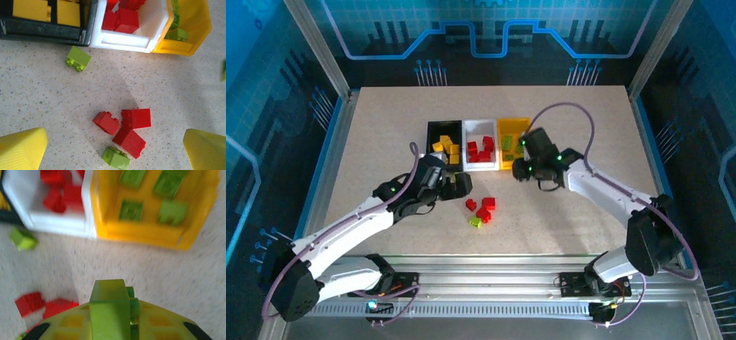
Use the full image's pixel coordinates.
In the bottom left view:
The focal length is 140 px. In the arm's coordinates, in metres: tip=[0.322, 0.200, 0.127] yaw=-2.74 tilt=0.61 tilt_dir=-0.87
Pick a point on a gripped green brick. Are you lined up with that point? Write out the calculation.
Gripped green brick: at (107, 303)
Where the gripper would land if lowered vertically: (115, 307)
Offset right in the picture ≈ 0.001 m
Offset up in the picture ≈ 0.008 m
Picture right, in the arm's axes = (cos(yaw), sin(yaw)) = (cos(-2.74), sin(-2.74)) = (-0.920, -0.391)
Picture up, in the arm's axes = (-sin(yaw), cos(yaw)) = (0.391, -0.920)
Move = offset right × picture right + offset up × picture up = 0.001 × (-0.920, -0.391) + 0.008 × (0.391, -0.920) = (0.002, -0.008) m
Target = tip + move = (0.322, 0.200) + (0.002, -0.008) = (0.324, 0.192) m
Length of the move = √(0.002² + (-0.008)²) = 0.008 m
Lined up (within 0.02 m)? 0.008 < 0.02, so yes
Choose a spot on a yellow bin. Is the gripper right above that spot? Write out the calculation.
Yellow bin: at (141, 237)
Where the gripper would land if lowered vertically: (115, 307)
Offset right in the picture ≈ 0.017 m
Offset up in the picture ≈ 0.066 m
Picture right, in the arm's axes = (cos(yaw), sin(yaw)) = (cos(-2.74), sin(-2.74)) = (-0.920, -0.391)
Picture up, in the arm's axes = (-sin(yaw), cos(yaw)) = (0.391, -0.920)
Move = offset right × picture right + offset up × picture up = 0.017 × (-0.920, -0.391) + 0.066 × (0.391, -0.920) = (0.010, -0.067) m
Target = tip + move = (0.322, 0.200) + (0.010, -0.067) = (0.332, 0.133) m
Length of the move = √(0.010² + (-0.067)²) = 0.068 m
Lined up (within 0.02 m)? 0.068 ≥ 0.02, so no
